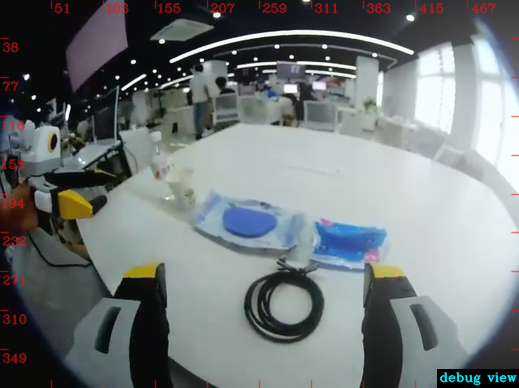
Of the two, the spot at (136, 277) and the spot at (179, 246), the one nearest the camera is the spot at (136, 277).
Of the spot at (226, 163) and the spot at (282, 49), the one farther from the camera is the spot at (282, 49).
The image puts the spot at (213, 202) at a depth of 36.8 centimetres.
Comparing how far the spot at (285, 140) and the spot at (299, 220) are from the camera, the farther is the spot at (285, 140).
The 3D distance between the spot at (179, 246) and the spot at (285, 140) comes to 68.2 centimetres.
